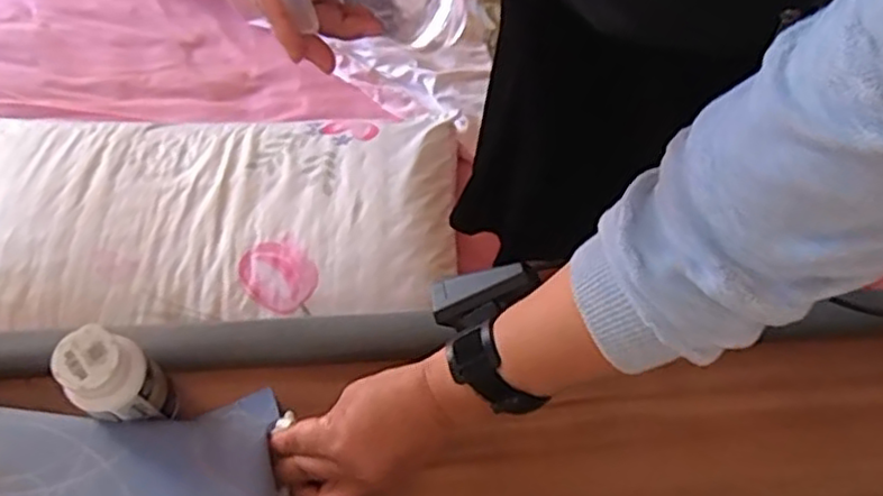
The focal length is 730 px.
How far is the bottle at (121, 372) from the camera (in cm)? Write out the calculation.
Endpoints: (82, 326), (174, 418)
Actual size ~ 8.5 cm
Size in pixels = sqrt((174 - 82)**2 + (418 - 326)**2) = 130 px
Distance from the camera = focal length * actual size / size in pixels = 730 * 8.5 / 130 = 47.7 cm
